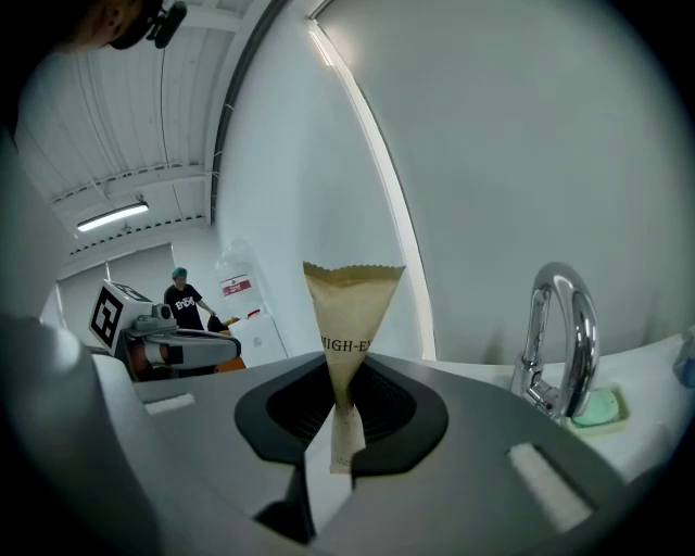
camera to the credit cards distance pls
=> I don't see the credit cards anywhere in the frame.
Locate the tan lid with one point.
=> I can't see the tan lid here.
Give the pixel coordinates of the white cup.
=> The camera can't see the white cup from here.
